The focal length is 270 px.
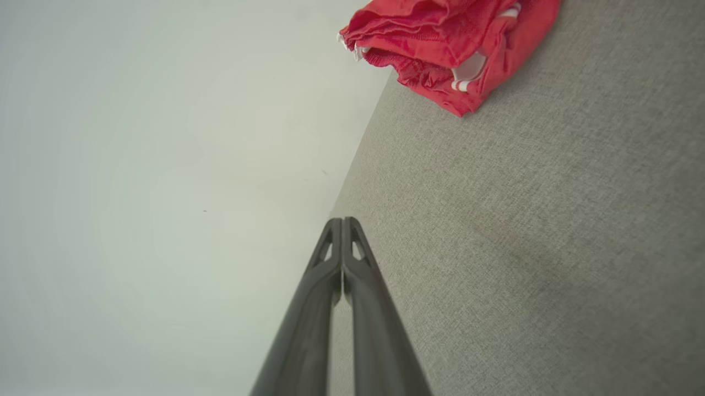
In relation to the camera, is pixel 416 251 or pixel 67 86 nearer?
pixel 416 251

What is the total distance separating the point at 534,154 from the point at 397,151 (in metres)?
0.18

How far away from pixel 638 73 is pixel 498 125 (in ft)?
0.24

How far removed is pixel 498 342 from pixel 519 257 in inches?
1.91

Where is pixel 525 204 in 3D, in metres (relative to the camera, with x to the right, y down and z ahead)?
(0.098, -0.008, 0.150)

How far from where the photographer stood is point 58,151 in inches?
16.77

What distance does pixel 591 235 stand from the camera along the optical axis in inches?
4.71

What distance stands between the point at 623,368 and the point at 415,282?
0.13 m

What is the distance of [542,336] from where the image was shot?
12.8 cm

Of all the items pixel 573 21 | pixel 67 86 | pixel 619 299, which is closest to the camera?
pixel 619 299

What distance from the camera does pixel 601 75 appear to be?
13.0 cm

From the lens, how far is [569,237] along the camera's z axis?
12.7cm

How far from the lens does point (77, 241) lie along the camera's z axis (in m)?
0.48

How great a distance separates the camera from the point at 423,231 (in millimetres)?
222

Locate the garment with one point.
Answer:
(452, 43)

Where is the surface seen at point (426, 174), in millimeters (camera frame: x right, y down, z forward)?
(67, -40, 244)

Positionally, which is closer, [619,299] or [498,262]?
[619,299]

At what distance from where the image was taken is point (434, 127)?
0.26m
